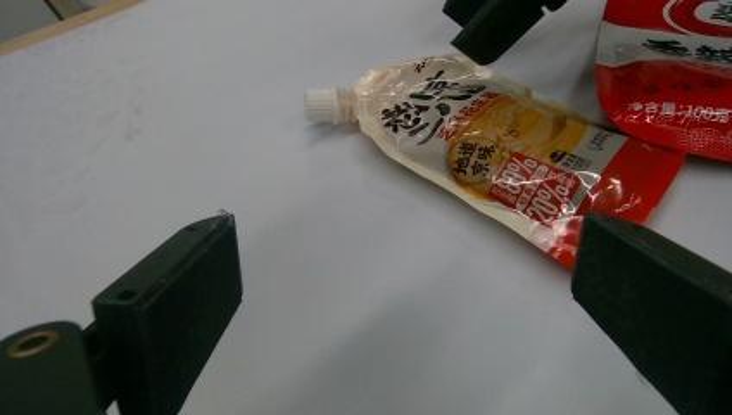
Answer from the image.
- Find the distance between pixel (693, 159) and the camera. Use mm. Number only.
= 172
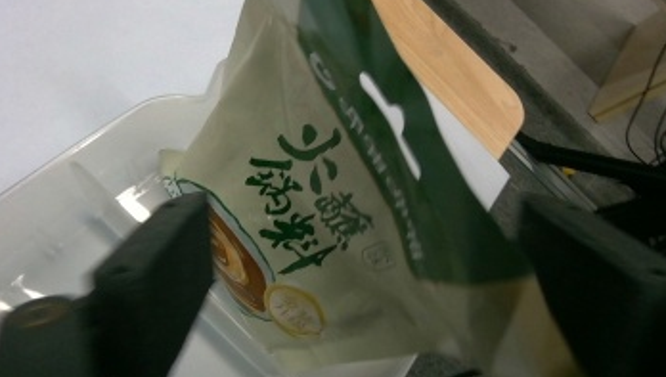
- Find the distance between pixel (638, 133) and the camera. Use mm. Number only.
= 1318
